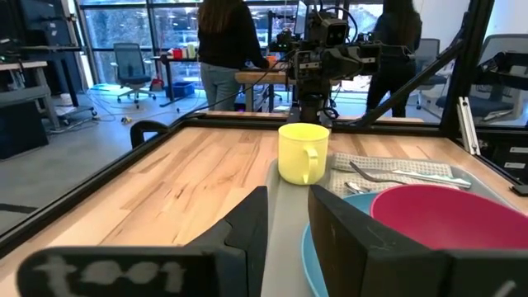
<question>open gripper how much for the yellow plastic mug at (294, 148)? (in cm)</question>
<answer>My estimate is 8.0 cm.</answer>
